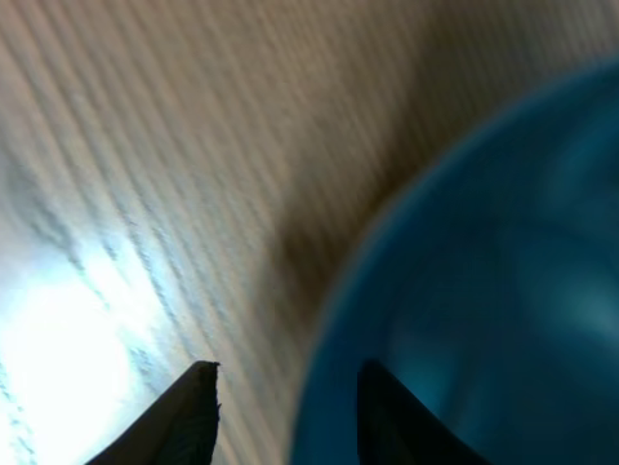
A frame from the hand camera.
What's the distance from my viewpoint to the spot at [392, 389]? (in cm) Return JSON.

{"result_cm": 7.7}

Distance, the spot at [516, 247] to the spot at [392, 389]? (in cm) Return JSON.

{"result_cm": 8.6}

Tell me how far into the scene the spot at [526, 124] sits, measured from the camera. (in cm) Return JSON.

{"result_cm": 13.9}

